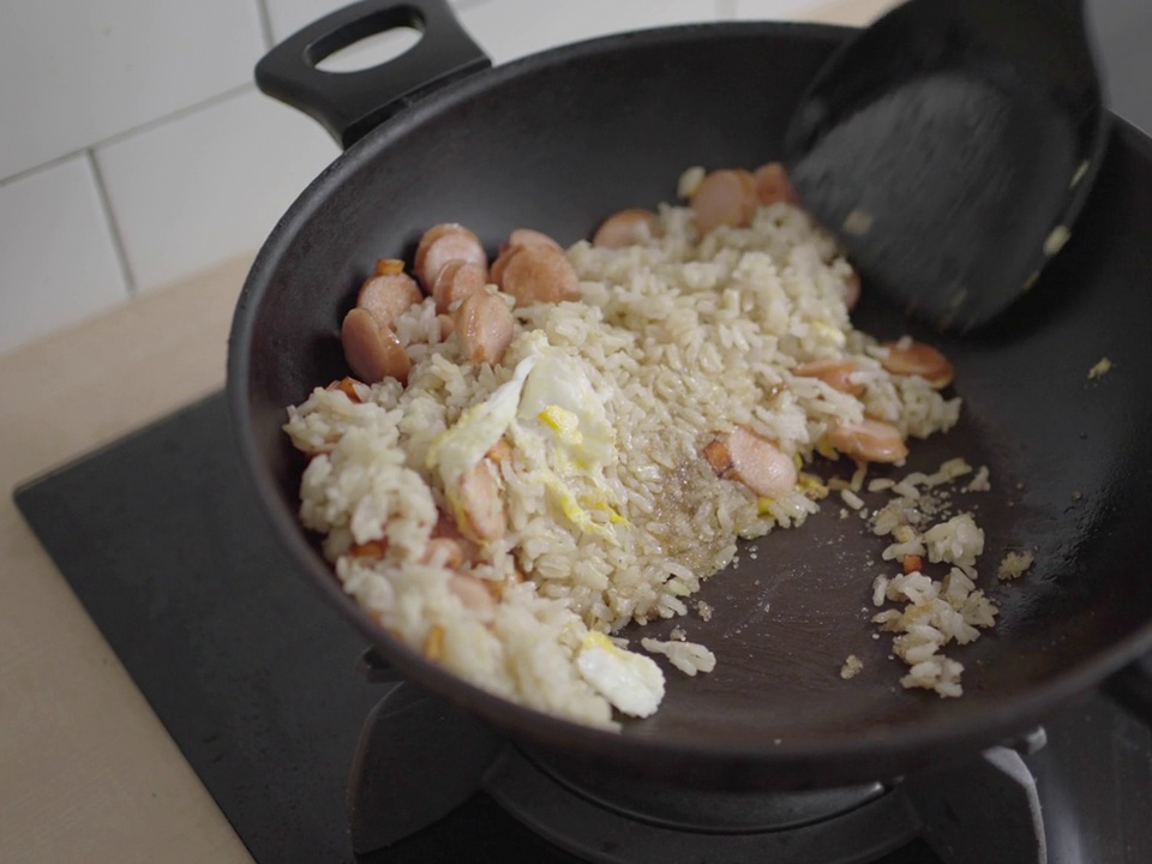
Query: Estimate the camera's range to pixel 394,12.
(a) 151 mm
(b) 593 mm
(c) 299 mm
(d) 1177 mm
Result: (b)
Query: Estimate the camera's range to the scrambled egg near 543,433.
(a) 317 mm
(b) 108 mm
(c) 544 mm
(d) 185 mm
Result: (c)
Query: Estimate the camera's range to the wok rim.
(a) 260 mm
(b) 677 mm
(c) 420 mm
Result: (c)
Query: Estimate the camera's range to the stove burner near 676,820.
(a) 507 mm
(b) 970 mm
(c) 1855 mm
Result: (a)
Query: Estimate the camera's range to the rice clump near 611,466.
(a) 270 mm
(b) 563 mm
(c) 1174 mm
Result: (b)
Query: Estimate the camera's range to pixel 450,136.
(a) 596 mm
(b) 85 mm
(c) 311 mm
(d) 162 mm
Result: (a)
